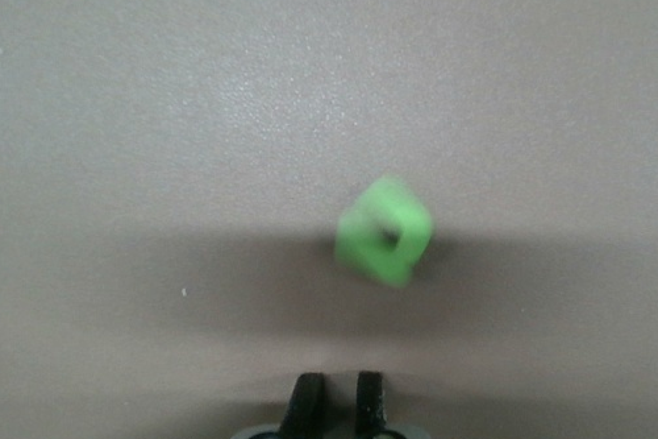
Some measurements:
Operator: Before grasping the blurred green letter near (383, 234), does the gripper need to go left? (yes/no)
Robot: no
